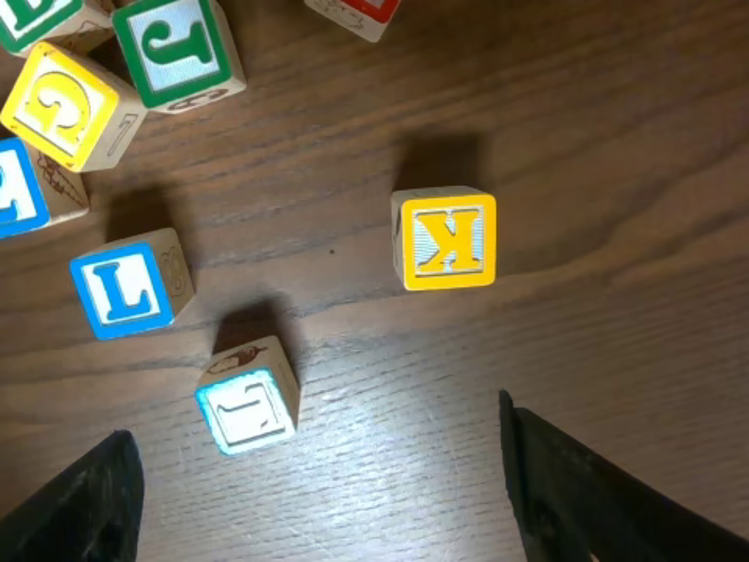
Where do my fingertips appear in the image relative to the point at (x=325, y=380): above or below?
below
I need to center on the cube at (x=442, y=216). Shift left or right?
right
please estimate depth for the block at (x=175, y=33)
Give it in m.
0.151 m
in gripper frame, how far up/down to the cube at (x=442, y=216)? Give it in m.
up 0.022 m
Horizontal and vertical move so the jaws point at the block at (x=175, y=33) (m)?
left 0.040 m, then up 0.075 m
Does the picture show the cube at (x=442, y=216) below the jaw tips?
no
